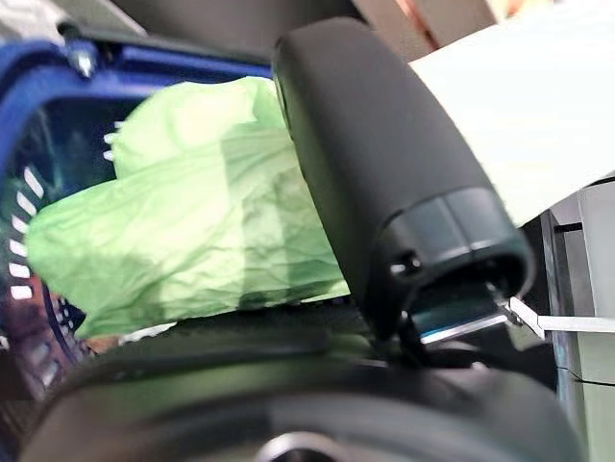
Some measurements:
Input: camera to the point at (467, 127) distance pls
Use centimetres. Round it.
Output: 10 centimetres
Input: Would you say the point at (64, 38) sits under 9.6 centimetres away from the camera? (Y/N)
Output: N
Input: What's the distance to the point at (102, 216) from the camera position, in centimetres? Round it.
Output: 10 centimetres
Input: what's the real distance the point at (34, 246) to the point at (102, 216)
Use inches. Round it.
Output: 1 inch
